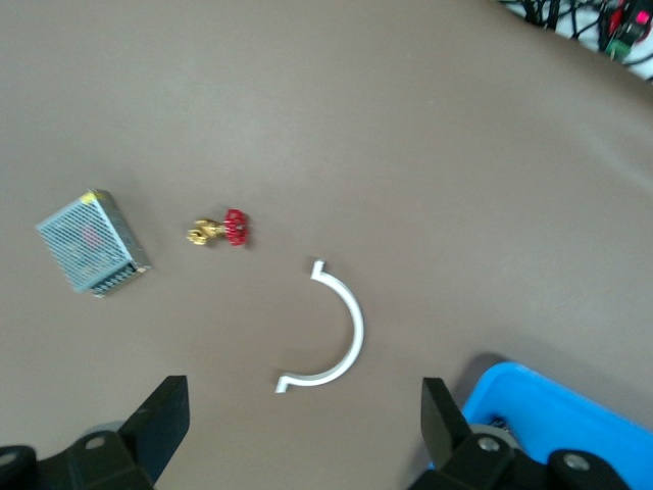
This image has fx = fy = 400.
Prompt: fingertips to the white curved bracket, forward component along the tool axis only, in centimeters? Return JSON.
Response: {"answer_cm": 38.6}

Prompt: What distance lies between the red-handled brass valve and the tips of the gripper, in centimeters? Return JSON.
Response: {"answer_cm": 39.3}

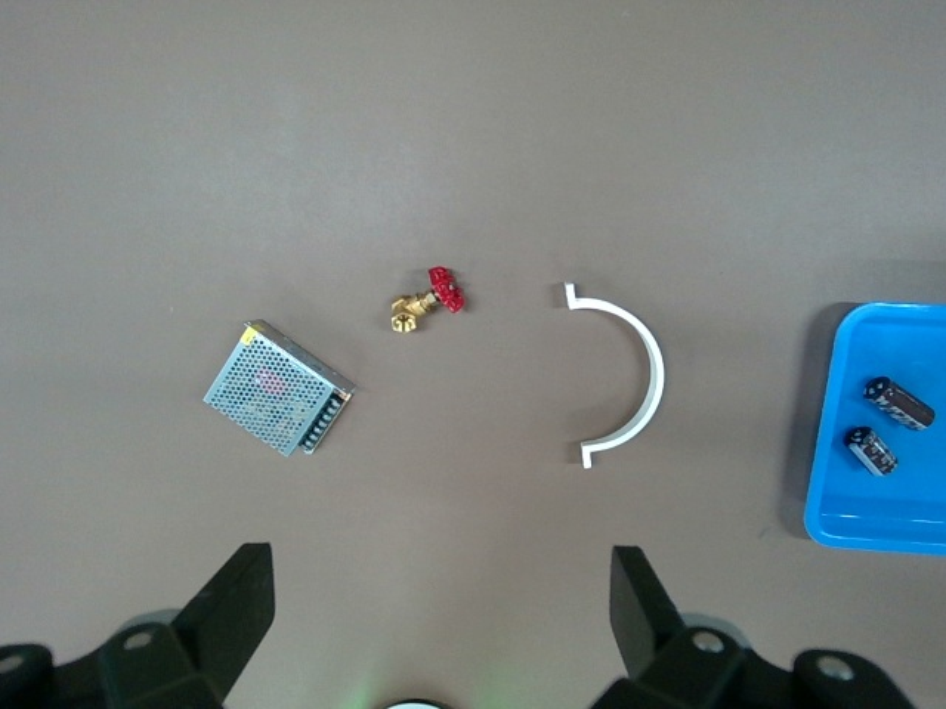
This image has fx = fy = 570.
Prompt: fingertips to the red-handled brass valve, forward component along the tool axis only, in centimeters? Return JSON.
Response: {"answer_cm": 41.0}

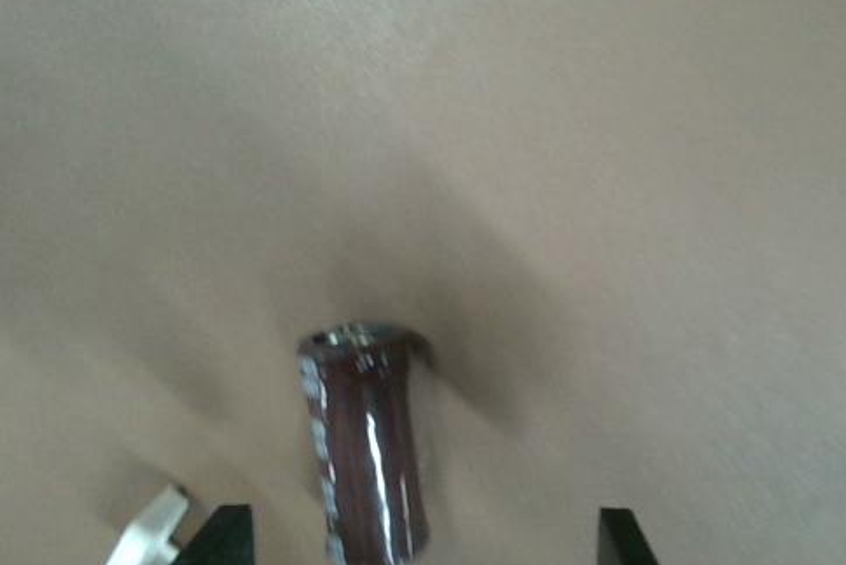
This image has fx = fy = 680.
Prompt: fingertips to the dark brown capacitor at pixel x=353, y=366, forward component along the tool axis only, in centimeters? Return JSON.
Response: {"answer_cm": 0.9}

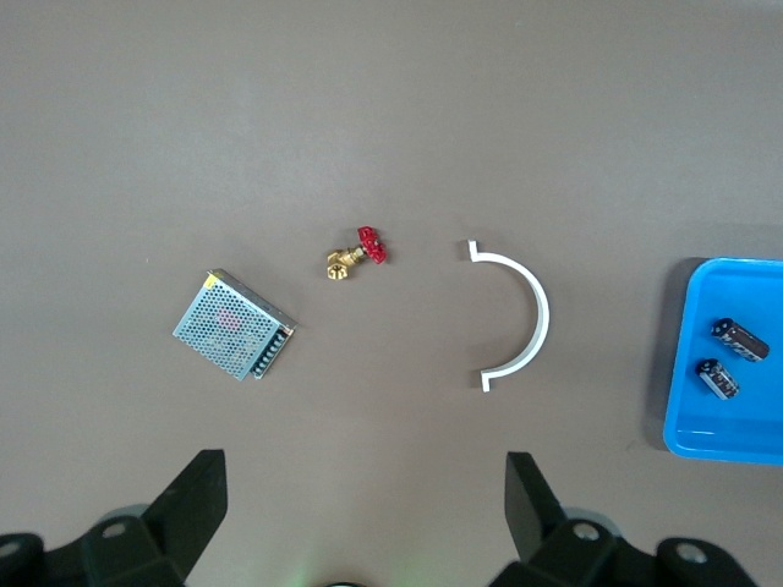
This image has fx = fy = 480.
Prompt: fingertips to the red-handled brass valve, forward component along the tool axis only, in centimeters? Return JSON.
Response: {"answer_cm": 44.0}

